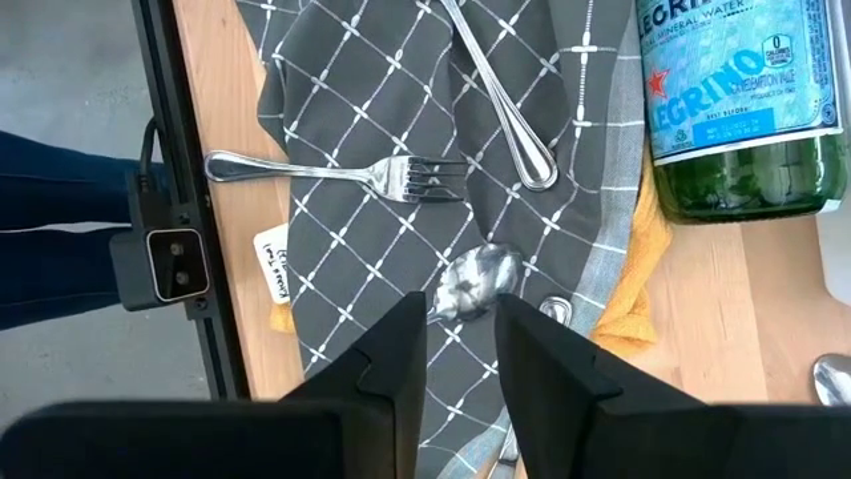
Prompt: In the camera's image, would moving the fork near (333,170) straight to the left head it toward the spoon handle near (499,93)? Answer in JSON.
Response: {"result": "no"}

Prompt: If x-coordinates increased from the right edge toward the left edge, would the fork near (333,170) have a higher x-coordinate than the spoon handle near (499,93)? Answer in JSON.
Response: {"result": "yes"}

